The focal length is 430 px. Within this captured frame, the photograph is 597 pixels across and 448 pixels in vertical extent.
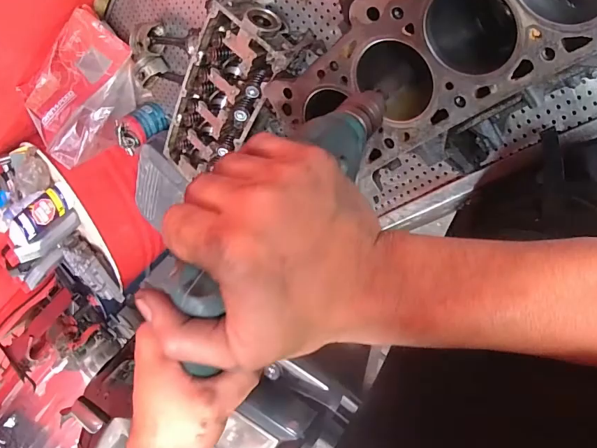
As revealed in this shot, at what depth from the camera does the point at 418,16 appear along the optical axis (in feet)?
0.94

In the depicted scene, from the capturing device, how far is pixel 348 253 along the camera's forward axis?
196mm

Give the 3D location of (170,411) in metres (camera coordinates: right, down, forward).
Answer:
(-0.079, 0.105, 0.225)

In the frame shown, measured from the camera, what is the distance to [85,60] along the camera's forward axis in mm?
883

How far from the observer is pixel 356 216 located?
8.08 inches

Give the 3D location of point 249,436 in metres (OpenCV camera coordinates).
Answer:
(-0.237, 0.851, 1.604)

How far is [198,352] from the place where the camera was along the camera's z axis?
182 millimetres

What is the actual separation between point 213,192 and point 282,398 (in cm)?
155.6

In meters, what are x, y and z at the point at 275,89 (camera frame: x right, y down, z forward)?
(-0.027, -0.134, 0.419)

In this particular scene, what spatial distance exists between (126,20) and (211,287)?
35.64 inches

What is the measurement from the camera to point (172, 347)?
0.18 m

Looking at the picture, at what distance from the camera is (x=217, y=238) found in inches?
6.68

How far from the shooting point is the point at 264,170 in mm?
193

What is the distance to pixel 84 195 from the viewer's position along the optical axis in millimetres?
1052
